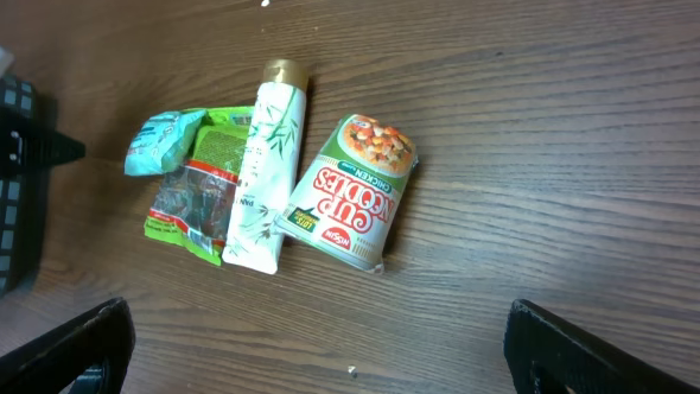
If the teal packet at (160, 145) and the gold cap at (285, 71) swapped places, which way would the gold cap at (285, 71) have to move across the image, left or right? Answer in JSON.
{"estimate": "left"}
If the camera photo were rotated 180 degrees, which side of the teal packet at (160, 145) would the gold cap at (285, 71) appear on: left or right? Answer in JSON.
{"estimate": "left"}
Is a small rightward camera yaw a good way to centre the green packet at (190, 214)? Answer in JSON.
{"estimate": "no"}
